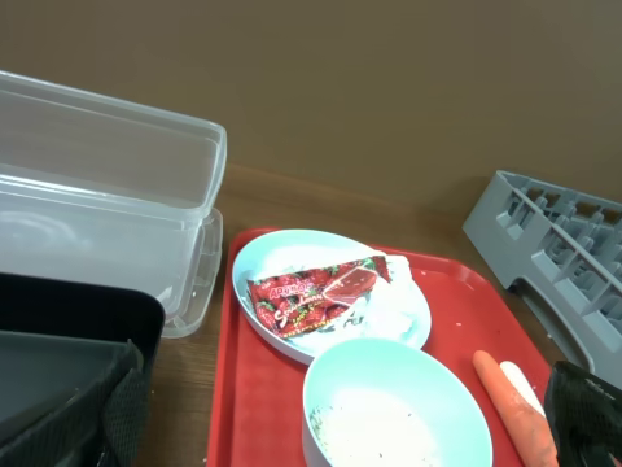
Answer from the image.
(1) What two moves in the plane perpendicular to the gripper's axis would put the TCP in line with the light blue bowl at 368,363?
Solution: 17 mm to the right / 143 mm down
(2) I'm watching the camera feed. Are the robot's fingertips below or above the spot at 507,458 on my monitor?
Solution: above
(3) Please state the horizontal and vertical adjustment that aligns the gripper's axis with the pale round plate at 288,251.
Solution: 56 mm to the left / 126 mm down
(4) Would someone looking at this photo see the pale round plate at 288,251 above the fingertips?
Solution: yes
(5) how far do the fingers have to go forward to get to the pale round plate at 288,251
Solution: approx. 299 mm
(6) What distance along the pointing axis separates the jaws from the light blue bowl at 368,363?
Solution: approx. 159 mm
